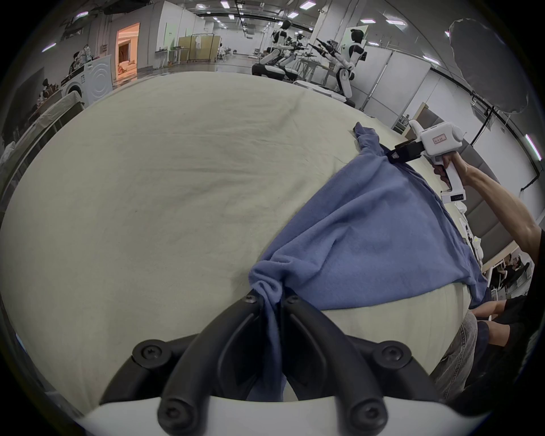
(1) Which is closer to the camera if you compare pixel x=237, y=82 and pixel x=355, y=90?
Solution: pixel x=237, y=82
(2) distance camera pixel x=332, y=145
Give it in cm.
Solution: ~26.9 cm
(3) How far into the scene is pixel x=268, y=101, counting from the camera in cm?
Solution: ~34.3 cm
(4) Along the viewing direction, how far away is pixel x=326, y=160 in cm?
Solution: ~22.5 cm
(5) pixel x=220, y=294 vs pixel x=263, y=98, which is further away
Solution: pixel x=263, y=98
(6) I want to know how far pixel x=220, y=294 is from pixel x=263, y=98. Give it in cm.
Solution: ~44.6 cm
